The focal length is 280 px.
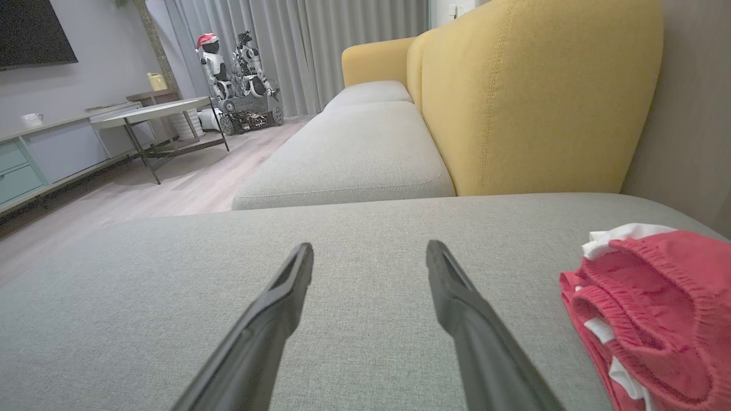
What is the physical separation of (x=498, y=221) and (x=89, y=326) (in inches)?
19.99

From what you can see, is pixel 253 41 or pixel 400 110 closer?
pixel 400 110

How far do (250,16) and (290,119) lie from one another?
3.892ft

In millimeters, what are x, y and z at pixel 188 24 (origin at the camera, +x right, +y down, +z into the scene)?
(-2105, -2415, 3215)

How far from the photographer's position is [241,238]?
417mm

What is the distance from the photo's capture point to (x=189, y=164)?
7.496 feet

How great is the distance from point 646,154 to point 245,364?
706 millimetres

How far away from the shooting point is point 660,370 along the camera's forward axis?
5.95 inches

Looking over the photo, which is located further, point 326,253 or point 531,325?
point 326,253

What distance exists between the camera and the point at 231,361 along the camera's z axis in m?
0.062

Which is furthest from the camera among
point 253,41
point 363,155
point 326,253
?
point 253,41

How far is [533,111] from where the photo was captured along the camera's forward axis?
0.474 meters

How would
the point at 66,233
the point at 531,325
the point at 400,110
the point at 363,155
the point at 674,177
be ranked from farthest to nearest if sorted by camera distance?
1. the point at 66,233
2. the point at 400,110
3. the point at 363,155
4. the point at 674,177
5. the point at 531,325

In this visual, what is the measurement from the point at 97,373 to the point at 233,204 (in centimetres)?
49.9

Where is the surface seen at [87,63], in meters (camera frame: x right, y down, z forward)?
(-2.353, -1.394, 2.231)

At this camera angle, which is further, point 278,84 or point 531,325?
point 278,84

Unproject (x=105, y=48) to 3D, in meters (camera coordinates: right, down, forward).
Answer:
(-2.339, -1.616, 2.384)

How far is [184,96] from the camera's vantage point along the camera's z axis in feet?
10.759

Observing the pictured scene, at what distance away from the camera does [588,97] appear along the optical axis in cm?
45.2

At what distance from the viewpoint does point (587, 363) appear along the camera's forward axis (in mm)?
208

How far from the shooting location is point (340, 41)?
325.1cm

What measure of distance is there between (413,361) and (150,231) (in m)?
0.514

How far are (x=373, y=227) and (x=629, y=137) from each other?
19.54 inches
